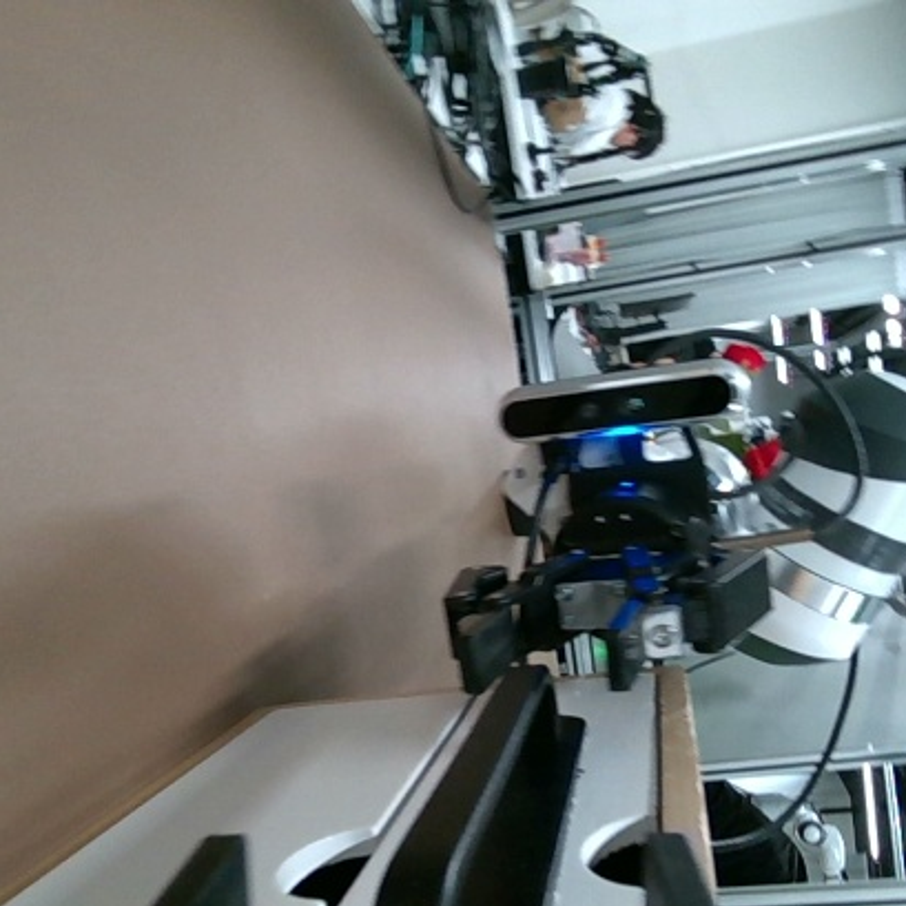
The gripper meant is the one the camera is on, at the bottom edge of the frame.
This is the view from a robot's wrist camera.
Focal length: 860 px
How far is the handle @ column 501, row 820 displaced sideways from the gripper fingers? A rough figure will do. Use a full sentence.
The arm's lateral step to align the jaws with the handle @ column 501, row 820 is 1 cm right.
If the hand keeps moving straight where it points, how far until the fingertips are level with the handle @ column 501, row 820? A rough figure will do. Use a full sentence.
Only counting the approach direction, the handle @ column 501, row 820 is forward of the fingertip plane by 3 cm.
